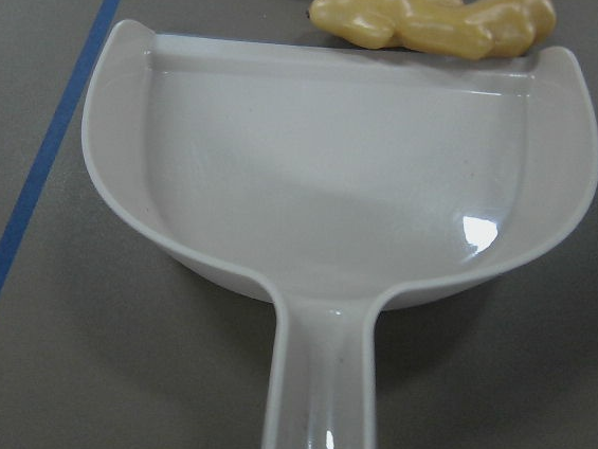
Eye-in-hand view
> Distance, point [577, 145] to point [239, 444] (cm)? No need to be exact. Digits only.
19
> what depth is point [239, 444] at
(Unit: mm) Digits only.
200
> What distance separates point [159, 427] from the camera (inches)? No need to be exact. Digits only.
8
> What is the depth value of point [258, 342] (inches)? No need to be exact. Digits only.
9
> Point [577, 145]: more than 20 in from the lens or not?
nope
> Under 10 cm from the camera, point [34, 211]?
nope
